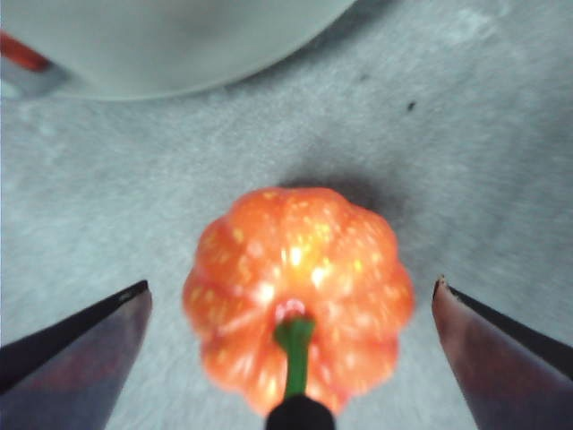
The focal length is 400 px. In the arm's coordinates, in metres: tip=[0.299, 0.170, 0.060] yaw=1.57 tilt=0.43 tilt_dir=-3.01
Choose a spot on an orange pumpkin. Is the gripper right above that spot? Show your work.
Orange pumpkin: at (293, 253)
Spot straight below the gripper: (293, 291)
Offset right in the image ≈ 0.000 m
Offset up in the image ≈ 0.014 m
Image right, in the arm's axes = (cos(yaw), sin(yaw)) = (cos(1.57), sin(1.57)) = (0.001, 1.000)
Image up, in the arm's axes = (-sin(yaw), cos(yaw)) = (-1.000, 0.001)
Move = offset right × image right + offset up × image up = 0.000 × (0.001, 1.000) + 0.014 × (-1.000, 0.001) = (-0.014, 0.000) m
Goal = tip + move = (0.299, 0.170) + (-0.014, 0.000) = (0.285, 0.170) m
Distance to move = √((-0.014)² + 0.000²) = 0.014 m
Lined up (within 0.02 m)? 0.014 < 0.02, so yes
